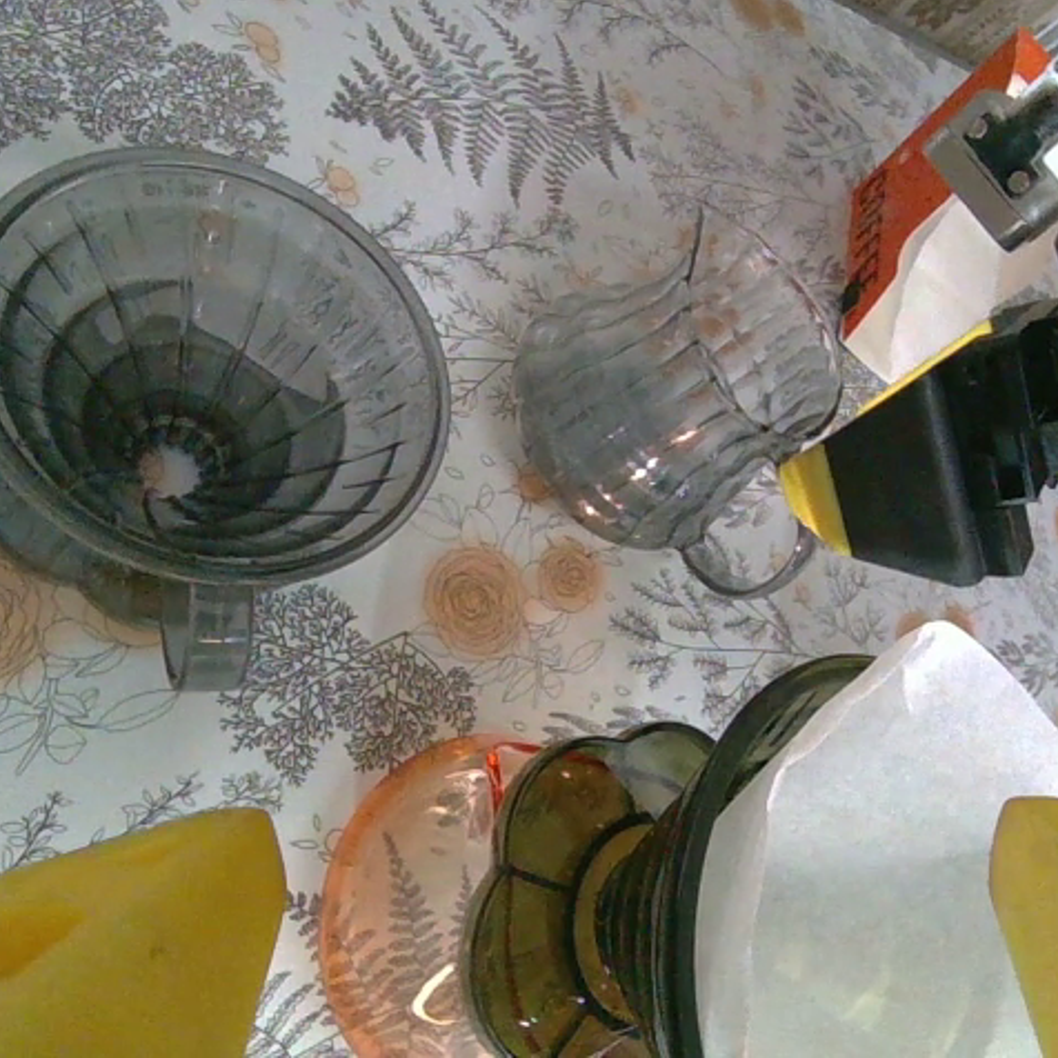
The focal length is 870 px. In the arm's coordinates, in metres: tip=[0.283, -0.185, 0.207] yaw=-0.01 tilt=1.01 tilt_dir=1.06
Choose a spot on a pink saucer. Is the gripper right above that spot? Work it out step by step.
Pink saucer: pixel (394, 876)
Where the gripper would land: (212, 864)
Error right in the image ≈ 0.053 m
Error up in the image ≈ -0.003 m
Image right, in the arm's axes = (cos(yaw), sin(yaw)) = (cos(-0.01), sin(-0.01)) = (1.000, -0.010)
Image up, in the arm's axes = (-sin(yaw), cos(yaw)) = (0.010, 1.000)
Move = error right × image right + error up × image up = 0.053 × (1.000, -0.010) + (-0.003) × (0.010, 1.000) = (0.053, -0.004) m
Target = tip + move = (0.283, -0.185) + (0.053, -0.004) = (0.336, -0.189) m
Distance to move = √(0.053² + (-0.004)²) = 0.053 m
Lined up (within 0.02 m)? 0.053 ≥ 0.02, so no
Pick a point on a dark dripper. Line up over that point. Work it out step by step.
Dark dripper: pixel (567, 916)
Where the gripper would land: (212, 864)
Error right in the image ≈ 0.058 m
Error up in the image ≈ -0.012 m
Image right, in the arm's axes = (cos(yaw), sin(yaw)) = (cos(-0.01), sin(-0.01)) = (1.000, -0.010)
Image up, in the arm's axes = (-sin(yaw), cos(yaw)) = (0.010, 1.000)
Move = error right × image right + error up × image up = 0.058 × (1.000, -0.010) + (-0.012) × (0.010, 1.000) = (0.058, -0.013) m
Target = tip + move = (0.283, -0.185) + (0.058, -0.013) = (0.341, -0.198) m
Distance to move = √(0.058² + (-0.013)²) = 0.059 m
Already lined up (within 0.02 m)? 0.059 ≥ 0.02, so no
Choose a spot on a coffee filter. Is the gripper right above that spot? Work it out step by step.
Coffee filter: pixel (901, 812)
Where the gripper would land: (212, 864)
Error right in the image ≈ 0.100 m
Error up in the image ≈ 0.008 m
Image right, in the arm's axes = (cos(yaw), sin(yaw)) = (cos(-0.01), sin(-0.01)) = (1.000, -0.010)
Image up, in the arm's axes = (-sin(yaw), cos(yaw)) = (0.010, 1.000)
Move = error right × image right + error up × image up = 0.100 × (1.000, -0.010) + 0.008 × (0.010, 1.000) = (0.100, 0.007) m
Target = tip + move = (0.283, -0.185) + (0.100, 0.007) = (0.383, -0.178) m
Distance to move = √(0.100² + 0.007²) = 0.100 m
Lined up (within 0.02 m)? 0.100 ≥ 0.02, so no
